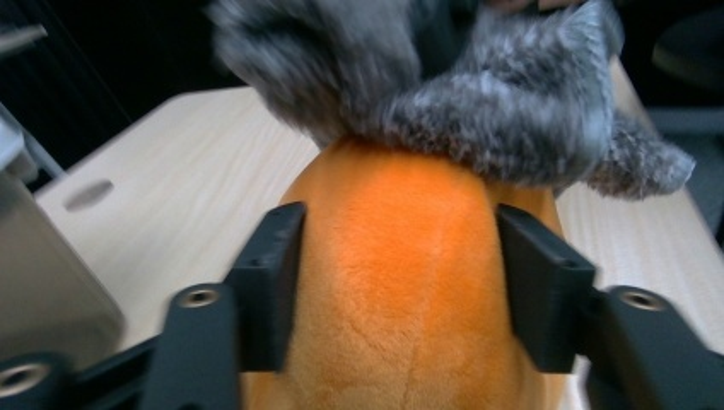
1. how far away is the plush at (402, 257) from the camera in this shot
74 mm.
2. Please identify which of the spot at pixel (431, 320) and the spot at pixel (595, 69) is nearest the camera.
The spot at pixel (431, 320).
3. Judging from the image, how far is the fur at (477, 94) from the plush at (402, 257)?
50 mm.
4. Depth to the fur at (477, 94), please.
96 mm.
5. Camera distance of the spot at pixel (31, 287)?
180 mm.
